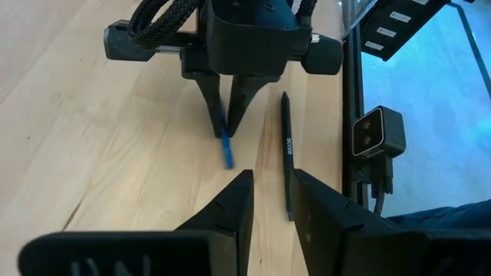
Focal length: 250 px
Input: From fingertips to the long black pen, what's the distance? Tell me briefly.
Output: roughly 0.160 metres
